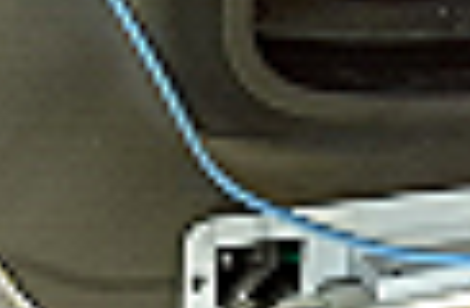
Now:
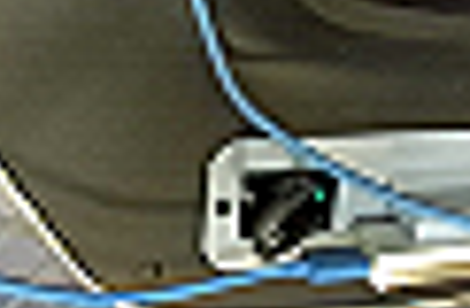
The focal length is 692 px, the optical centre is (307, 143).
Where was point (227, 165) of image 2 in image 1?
[202, 242]
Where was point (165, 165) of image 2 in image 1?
[143, 246]
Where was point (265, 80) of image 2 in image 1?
[231, 164]
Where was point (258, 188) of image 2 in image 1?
[230, 261]
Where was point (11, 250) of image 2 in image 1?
out of view
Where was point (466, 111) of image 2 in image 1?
[418, 176]
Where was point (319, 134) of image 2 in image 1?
[284, 208]
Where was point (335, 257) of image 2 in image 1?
out of view
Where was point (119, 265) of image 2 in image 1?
out of view
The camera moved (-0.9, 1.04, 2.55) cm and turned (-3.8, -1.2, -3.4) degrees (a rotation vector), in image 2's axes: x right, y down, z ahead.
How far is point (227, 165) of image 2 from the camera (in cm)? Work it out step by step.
Same point in image 1: (202, 242)
Lens distortion: small
With the camera's turn undone = (202, 242) rotated by (3.8, 1.2, 3.4) degrees = (213, 189)
Shift in y = 189 - 165 = 24 px
Pixels from centre = 189 - 143 = 46 px
Depth = (focal length * move down - pixels from centre * move ahead) / shift = (692 * 1.04 - 46 * 2.55) / 24 = (719.68 - 117.3) / 24 = 602.38 / 24 = 25.1 cm
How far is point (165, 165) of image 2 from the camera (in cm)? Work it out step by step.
Same point in image 1: (143, 246)
Lens distortion: small
With the camera's turn undone = (143, 246) rotated by (3.8, 1.2, 3.4) degrees = (155, 190)
Shift in y = 190 - 165 = 25 px
Pixels from centre = 190 - 143 = 47 px
Depth = (focal length * move down - pixels from centre * move ahead) / shift = (692 * 1.04 - 47 * 2.55) / 25 = (719.68 - 119.85) / 25 = 599.83 / 25 = 24.0 cm
